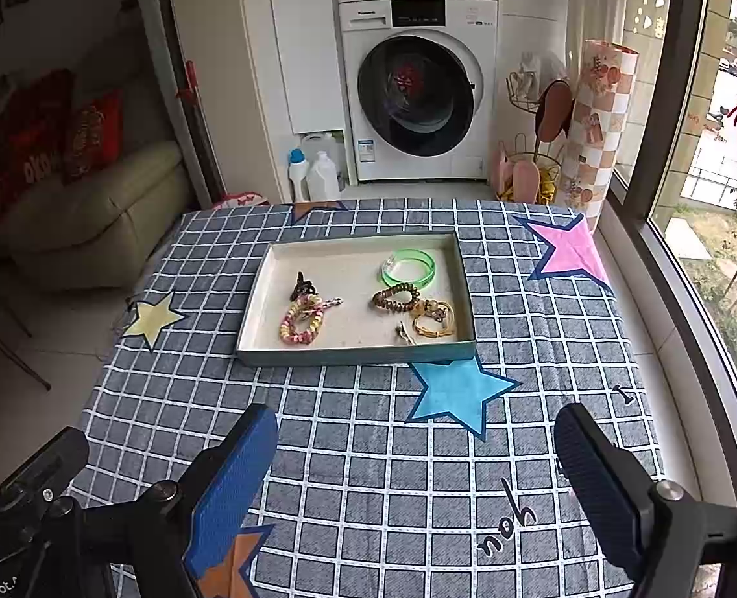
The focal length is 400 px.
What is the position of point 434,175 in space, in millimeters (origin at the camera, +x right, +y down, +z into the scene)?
(285, -543, 1683)

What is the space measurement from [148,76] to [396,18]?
1042mm

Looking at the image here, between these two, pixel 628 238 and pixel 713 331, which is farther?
pixel 628 238

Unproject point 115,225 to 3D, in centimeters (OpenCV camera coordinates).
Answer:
(-86.8, -24.8, 114.4)

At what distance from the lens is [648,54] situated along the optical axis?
95.7 cm

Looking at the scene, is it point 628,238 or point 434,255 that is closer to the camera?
point 434,255

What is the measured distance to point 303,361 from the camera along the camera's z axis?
1.561 feet

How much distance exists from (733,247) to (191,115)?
1862 millimetres

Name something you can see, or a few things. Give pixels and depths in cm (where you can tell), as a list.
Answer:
- gold bracelet (434,321)
- brown bead bracelet (396,299)
- green bangle (409,267)
- shallow grey tray (261,302): 56.0 cm
- pastel bead bracelet (300,322)

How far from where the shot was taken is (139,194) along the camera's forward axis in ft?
3.95

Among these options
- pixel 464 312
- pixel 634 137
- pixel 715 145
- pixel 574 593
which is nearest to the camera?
pixel 574 593

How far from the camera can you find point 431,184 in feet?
5.65

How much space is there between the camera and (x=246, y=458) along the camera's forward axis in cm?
10.1

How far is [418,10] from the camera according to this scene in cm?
116.6

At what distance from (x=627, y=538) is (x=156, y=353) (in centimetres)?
59.7

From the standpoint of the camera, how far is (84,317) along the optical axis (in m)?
1.42

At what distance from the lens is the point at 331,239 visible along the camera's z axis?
0.60 meters

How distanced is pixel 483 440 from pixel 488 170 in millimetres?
1488
